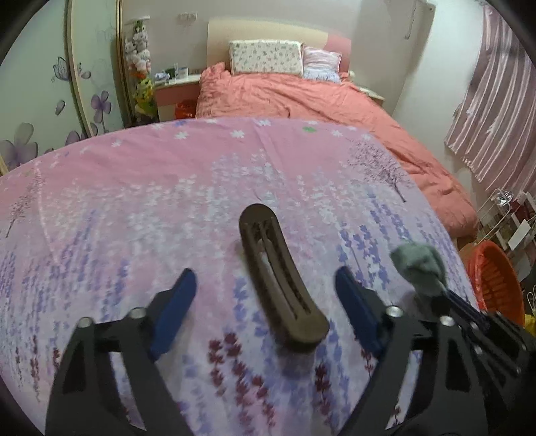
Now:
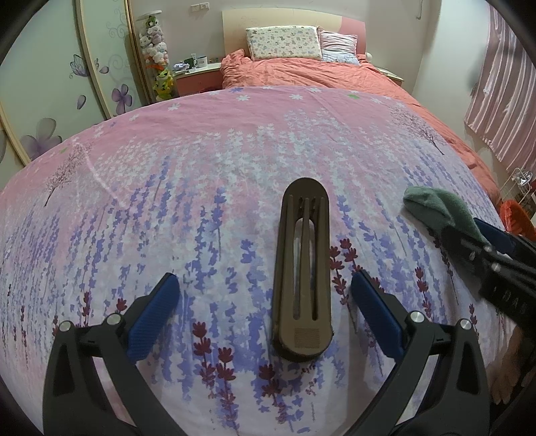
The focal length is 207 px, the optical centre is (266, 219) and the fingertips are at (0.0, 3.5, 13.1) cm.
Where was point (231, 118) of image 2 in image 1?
[159, 165]
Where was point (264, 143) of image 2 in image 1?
[179, 203]
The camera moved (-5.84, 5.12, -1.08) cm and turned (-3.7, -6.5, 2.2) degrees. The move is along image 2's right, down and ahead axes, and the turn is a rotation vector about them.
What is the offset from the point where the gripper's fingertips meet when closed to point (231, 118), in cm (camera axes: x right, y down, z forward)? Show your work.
In image 1: (159, 165)
Lens distortion: too large to triangulate
Estimated depth: about 22.6 cm
Right of the camera: about -4.3 cm
Down from the camera: about -12.1 cm
Offset = (right, down, depth) - fingertips = (-4.3, -12.1, 22.6) - (0.0, 3.5, 13.1) = (-4.3, -15.6, 9.5) cm
Between the fingers? no
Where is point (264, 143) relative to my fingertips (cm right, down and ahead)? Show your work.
In image 1: (179, 203)
Lens distortion: too large to triangulate
Estimated depth: about 19.2 cm
Right of the camera: about -0.2 cm
Down from the camera: about -7.4 cm
Offset = (right, down, depth) - fingertips = (-0.2, -7.4, 19.2) - (0.0, 3.5, 13.1) = (-0.2, -10.9, 6.1) cm
Between the fingers? no
